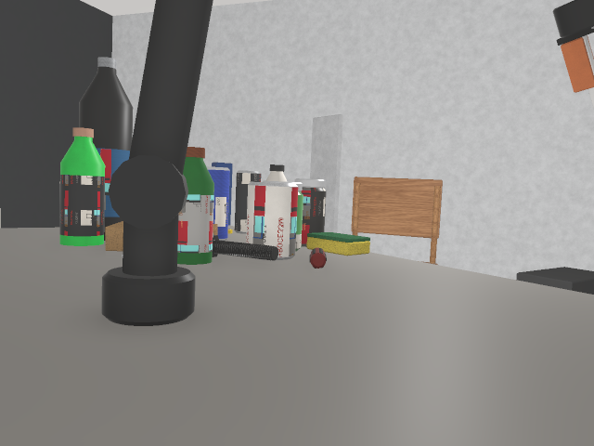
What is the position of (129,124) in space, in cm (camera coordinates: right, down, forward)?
(-29.1, -17.2, 86.0)

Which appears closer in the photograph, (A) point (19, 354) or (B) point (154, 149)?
(A) point (19, 354)

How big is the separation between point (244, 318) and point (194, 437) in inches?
7.40

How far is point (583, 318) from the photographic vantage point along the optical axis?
0.446 metres

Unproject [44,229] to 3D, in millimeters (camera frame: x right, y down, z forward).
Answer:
(-498, 12, 975)

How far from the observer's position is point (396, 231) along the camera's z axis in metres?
2.376

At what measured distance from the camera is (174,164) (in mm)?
373

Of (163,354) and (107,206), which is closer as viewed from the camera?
(163,354)

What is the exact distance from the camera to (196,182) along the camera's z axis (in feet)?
2.069

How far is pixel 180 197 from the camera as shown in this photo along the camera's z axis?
362mm

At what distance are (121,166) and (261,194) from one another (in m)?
0.353

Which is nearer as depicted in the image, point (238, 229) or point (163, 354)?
point (163, 354)

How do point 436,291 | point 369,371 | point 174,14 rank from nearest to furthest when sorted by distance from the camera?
point 369,371
point 174,14
point 436,291

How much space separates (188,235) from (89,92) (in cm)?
37.2

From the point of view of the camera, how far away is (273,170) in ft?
3.315

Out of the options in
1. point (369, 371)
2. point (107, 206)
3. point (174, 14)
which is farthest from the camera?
point (107, 206)

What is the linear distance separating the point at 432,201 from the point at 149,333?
2103 millimetres

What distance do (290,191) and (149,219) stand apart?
36.1 centimetres

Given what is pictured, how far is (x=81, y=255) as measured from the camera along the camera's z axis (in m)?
0.675

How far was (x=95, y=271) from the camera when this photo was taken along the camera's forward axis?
0.561 m

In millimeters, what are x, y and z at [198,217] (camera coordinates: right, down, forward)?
(-127, -7, 635)

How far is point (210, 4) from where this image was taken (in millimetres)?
375

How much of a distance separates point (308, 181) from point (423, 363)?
0.580 m
